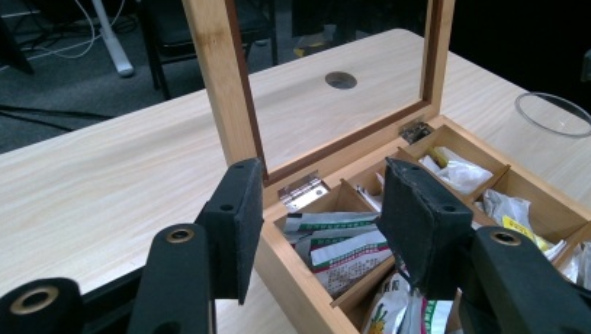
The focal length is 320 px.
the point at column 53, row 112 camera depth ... 1310 mm.
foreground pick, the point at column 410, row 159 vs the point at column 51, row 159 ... The point at column 410, row 159.
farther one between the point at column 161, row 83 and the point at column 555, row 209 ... The point at column 161, row 83.
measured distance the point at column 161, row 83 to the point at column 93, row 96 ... 542 mm.
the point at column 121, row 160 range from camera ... 348 mm.
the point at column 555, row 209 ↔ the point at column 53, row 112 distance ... 1637 mm.
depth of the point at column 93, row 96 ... 1405 mm.
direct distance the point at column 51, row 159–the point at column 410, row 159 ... 373 mm.
